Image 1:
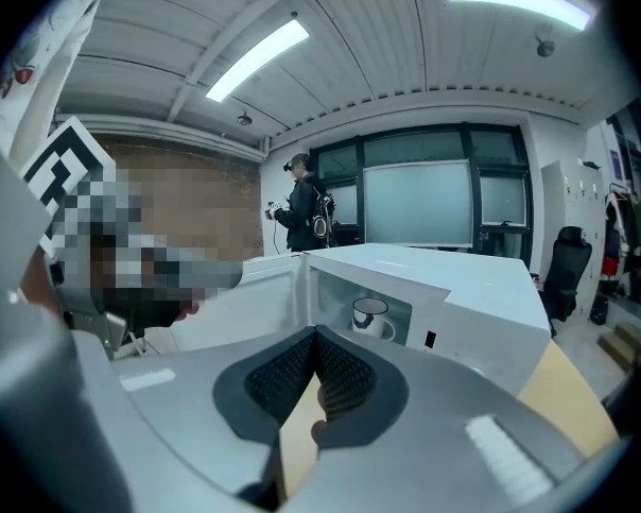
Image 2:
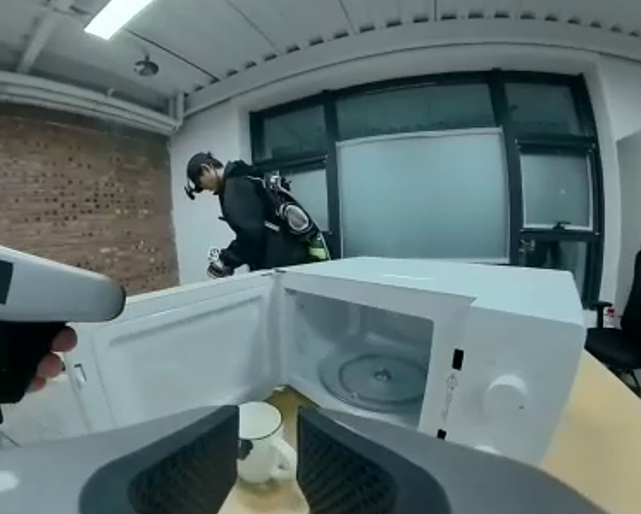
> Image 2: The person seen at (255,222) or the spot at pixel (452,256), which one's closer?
The closer one is the person seen at (255,222).
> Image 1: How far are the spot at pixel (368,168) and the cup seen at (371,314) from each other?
I get 2.51 m.
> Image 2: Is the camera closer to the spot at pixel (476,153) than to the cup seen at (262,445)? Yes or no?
no
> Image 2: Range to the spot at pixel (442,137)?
2.25 m.
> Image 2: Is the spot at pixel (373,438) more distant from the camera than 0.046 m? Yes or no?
yes
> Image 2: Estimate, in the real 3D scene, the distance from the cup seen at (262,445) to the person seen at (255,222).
Somewhere around 1.17 m.
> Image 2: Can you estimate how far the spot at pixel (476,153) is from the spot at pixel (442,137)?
About 0.33 m apart.
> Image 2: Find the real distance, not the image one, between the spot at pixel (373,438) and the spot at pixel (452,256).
Approximately 2.53 m.
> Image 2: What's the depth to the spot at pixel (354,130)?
Approximately 2.56 m.
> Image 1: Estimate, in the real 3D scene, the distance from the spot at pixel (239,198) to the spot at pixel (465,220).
About 3.70 m.
